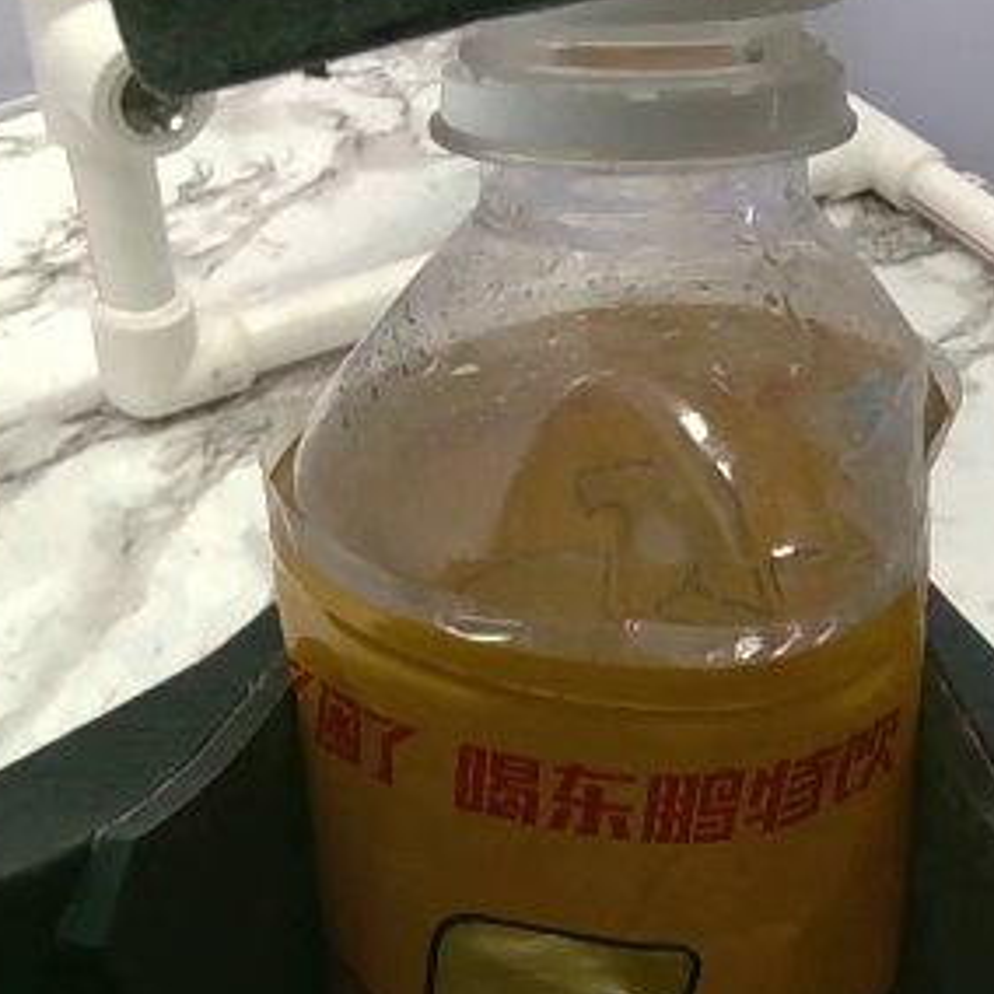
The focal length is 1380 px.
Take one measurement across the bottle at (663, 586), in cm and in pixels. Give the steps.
True size ≈ 4.8 cm
Edge pixels: (278, 586), (922, 586)
Size in the image = 922 - 278 = 644 px
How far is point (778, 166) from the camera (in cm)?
10.0
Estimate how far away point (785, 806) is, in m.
0.094
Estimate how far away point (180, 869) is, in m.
0.082
